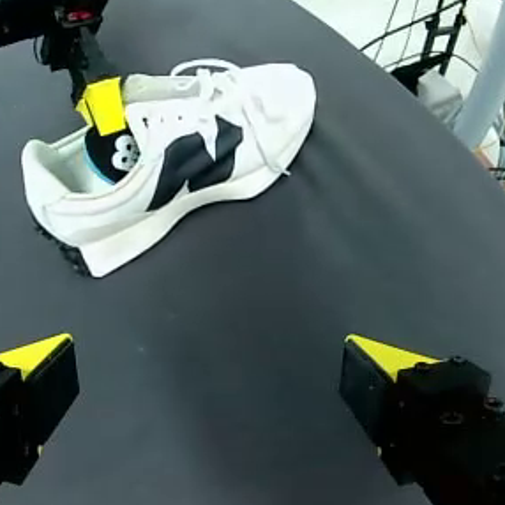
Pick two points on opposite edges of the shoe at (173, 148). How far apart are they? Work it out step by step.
Real size ≈ 12.2 cm
Edge pixels: (136, 77), (203, 205)
Size in the image = √((203 − 136)² + (205 − 77)²) = 144 px
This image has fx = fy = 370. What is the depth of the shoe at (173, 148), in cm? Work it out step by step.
Depth = focal length × real size ÷ size in the image = 370 × 12.2 ÷ 144 = 31.3 cm
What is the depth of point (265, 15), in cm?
52.3
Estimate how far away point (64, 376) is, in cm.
9.1
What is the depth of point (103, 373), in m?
0.26
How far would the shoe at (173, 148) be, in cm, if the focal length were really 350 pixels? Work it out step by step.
Depth = focal length × real size ÷ size in the image = 350 × 12.2 ÷ 144 = 29.7 cm
